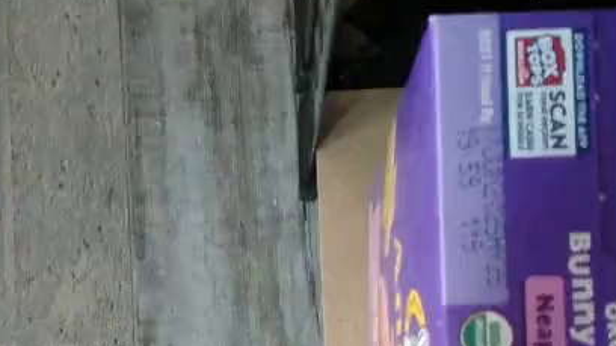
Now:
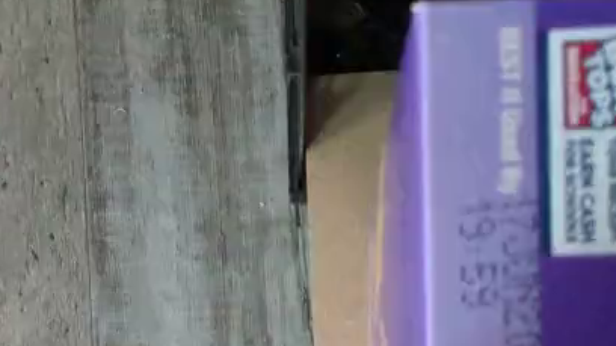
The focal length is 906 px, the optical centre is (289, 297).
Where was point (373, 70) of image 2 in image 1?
[370, 87]
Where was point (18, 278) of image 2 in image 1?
[72, 263]
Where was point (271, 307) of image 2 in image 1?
[282, 287]
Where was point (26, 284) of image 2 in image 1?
[78, 268]
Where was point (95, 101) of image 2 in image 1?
[137, 117]
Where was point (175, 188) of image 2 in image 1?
[203, 188]
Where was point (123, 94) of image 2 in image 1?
[160, 111]
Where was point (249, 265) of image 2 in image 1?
[265, 252]
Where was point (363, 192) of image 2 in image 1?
[363, 183]
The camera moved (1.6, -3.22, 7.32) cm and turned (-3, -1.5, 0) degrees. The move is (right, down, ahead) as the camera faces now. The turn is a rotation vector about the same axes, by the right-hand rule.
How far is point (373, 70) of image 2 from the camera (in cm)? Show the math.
Match in image 1: (370, 87)
Lens distortion: small
Corrected for the turn = (370, 87) rotated by (3, 1.5, 0) degrees = (395, 36)
Disparity in y = 36 - 70 = -34 px
Pixels from centre = 36 - 297 = -261 px
Depth = (focal length * move down - pixels from centre * move ahead) / disparity = (906 * (-3.22) - (-261) * 7.32) / (-34) = (-2917.32 - (-1910.52)) / (-34) = -1006.8 / (-34) = 29.6 cm
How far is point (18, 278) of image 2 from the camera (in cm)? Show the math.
Match in image 1: (72, 263)
Lens distortion: small
Corrected for the turn = (72, 263) rotated by (3, 1.5, 0) degrees = (96, 216)
Disparity in x = 96 - 18 = 78 px
Pixels from centre = 96 - 289 = -193 px
Depth = (focal length * move right - pixels from centre * move ahead) / disparity = (906 * 1.6 - (-193) * 7.32) / 78 = (1449.6 - (-1412.76)) / 78 = 2862.36 / 78 = 36.7 cm
